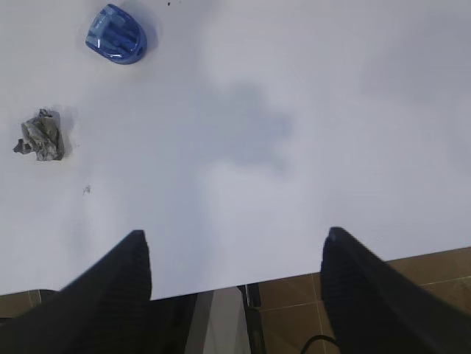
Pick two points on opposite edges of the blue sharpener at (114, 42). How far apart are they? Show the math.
Physical size ≈ 3.5 cm
Edge pixels: (106, 57), (131, 16)
Apparent size = √((131 - 106)² + (57 - 16)²) = 48 px
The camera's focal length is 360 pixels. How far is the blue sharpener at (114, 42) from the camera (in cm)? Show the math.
Distance from the camera = focal length × physical size / apparent size = 360 × 3.5 / 48 = 26.2 cm
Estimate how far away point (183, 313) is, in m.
0.76
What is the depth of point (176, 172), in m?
0.29
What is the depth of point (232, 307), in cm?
86.2
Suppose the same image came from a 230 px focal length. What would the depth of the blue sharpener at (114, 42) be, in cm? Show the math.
Distance from the camera = focal length × physical size / apparent size = 230 × 3.5 / 48 = 16.8 cm
